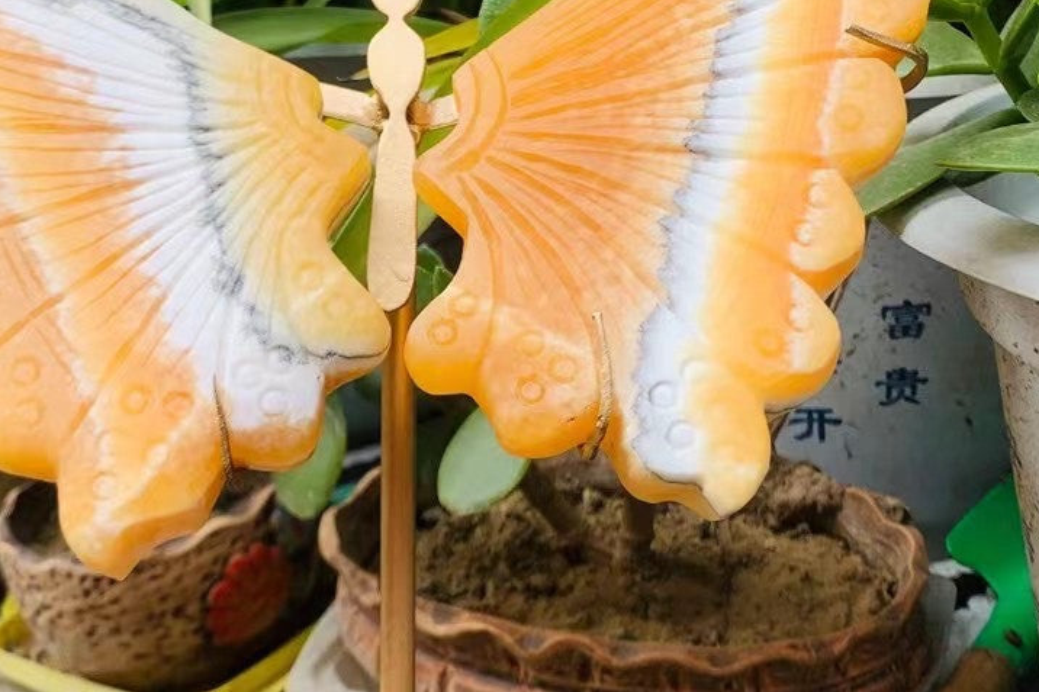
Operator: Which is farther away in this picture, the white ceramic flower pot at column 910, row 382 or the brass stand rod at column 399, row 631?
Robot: The white ceramic flower pot
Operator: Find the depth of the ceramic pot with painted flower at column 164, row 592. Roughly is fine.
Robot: 0.76m
